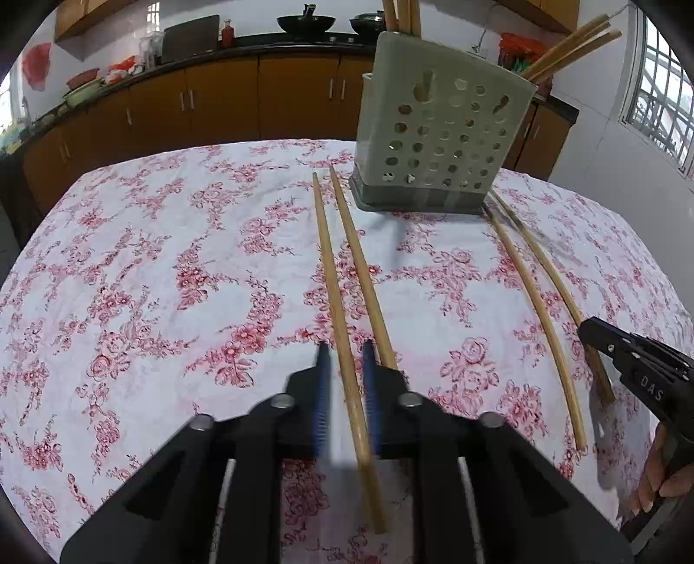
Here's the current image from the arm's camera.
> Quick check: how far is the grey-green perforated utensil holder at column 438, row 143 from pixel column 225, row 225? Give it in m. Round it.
0.17 m
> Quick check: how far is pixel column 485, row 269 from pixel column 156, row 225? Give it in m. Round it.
0.27 m
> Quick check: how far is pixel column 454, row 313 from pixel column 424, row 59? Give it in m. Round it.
0.16 m
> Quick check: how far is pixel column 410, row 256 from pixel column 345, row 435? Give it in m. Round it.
0.12 m
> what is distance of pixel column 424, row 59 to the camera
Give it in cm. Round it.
12 cm
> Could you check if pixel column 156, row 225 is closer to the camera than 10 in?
yep
